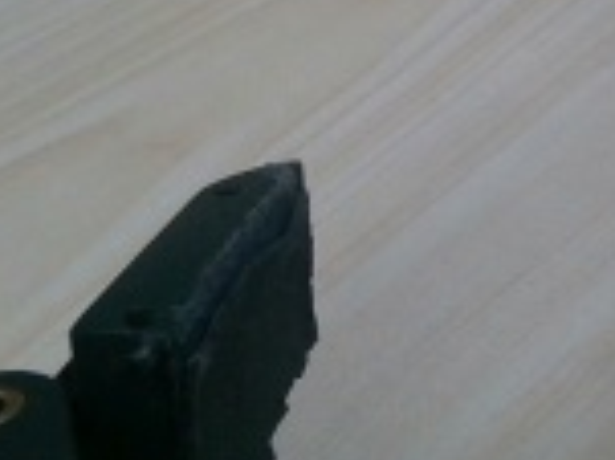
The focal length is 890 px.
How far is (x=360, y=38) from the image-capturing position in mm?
218

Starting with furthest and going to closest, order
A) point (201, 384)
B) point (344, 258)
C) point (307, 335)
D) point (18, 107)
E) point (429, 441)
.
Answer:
1. point (18, 107)
2. point (344, 258)
3. point (429, 441)
4. point (307, 335)
5. point (201, 384)

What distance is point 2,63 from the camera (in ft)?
0.75

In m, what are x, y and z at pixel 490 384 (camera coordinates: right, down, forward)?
(0.034, 0.029, 0.164)

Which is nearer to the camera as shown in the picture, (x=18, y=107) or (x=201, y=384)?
(x=201, y=384)

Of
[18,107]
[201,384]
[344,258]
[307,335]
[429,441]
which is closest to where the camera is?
[201,384]

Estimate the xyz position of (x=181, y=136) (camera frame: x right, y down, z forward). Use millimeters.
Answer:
(-27, -21, 209)

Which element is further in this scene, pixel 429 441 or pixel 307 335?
pixel 429 441

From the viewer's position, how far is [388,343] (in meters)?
0.17

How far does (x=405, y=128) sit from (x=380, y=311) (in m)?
0.05

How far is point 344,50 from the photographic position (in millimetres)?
216

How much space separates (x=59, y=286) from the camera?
0.19 metres

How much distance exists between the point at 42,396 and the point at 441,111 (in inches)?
5.54

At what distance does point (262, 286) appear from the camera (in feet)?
0.29

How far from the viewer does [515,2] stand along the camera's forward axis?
0.714 ft

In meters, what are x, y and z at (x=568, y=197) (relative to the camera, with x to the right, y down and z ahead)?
(0.055, -0.007, 0.183)

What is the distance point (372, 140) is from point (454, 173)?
2.0 centimetres

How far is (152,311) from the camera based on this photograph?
7.6 cm

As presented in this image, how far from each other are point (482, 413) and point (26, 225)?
103 millimetres

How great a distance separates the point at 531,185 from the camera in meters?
0.19

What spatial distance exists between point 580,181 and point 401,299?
4.7 centimetres

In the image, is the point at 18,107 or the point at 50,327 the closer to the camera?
the point at 50,327

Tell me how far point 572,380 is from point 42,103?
0.14 m
